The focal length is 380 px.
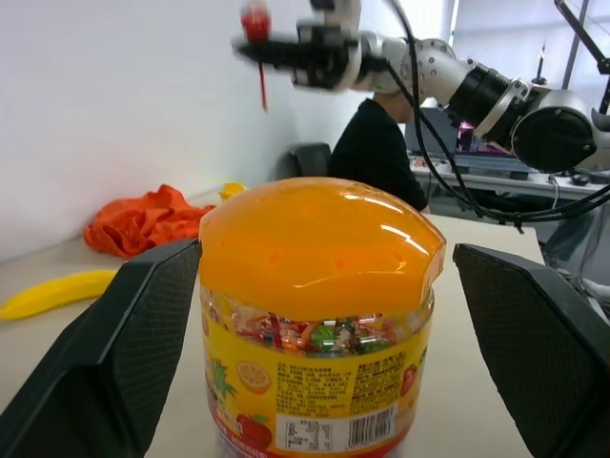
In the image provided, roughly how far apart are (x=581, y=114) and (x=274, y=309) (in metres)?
0.347

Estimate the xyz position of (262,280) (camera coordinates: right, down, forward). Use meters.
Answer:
(-0.015, 0.019, 0.141)

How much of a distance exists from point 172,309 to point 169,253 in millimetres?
12

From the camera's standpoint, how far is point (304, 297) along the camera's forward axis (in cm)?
13.8

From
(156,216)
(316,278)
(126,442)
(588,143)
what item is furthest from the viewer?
(156,216)

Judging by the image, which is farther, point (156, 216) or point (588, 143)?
point (156, 216)

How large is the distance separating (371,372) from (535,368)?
9.0 cm

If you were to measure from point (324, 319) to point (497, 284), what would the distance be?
0.071 metres

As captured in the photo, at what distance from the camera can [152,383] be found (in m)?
0.069

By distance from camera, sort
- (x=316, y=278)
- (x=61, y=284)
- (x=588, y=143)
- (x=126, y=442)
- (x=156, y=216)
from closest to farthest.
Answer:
(x=126, y=442) → (x=316, y=278) → (x=588, y=143) → (x=61, y=284) → (x=156, y=216)

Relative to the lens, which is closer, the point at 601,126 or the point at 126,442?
the point at 126,442

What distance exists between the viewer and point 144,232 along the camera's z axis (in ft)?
2.061

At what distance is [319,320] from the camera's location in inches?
5.53

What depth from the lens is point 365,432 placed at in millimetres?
162

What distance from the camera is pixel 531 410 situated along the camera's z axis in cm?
6.8

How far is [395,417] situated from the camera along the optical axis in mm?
171

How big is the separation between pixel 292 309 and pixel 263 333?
1.6 centimetres

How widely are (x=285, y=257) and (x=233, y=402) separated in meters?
0.070

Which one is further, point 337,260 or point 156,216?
point 156,216

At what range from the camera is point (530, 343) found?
0.226 feet

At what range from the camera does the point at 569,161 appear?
0.341 m

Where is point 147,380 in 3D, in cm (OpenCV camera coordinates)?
(-2.8, 2.7, 6.7)

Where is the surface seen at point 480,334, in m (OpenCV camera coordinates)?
(0.043, 0.025, 0.089)
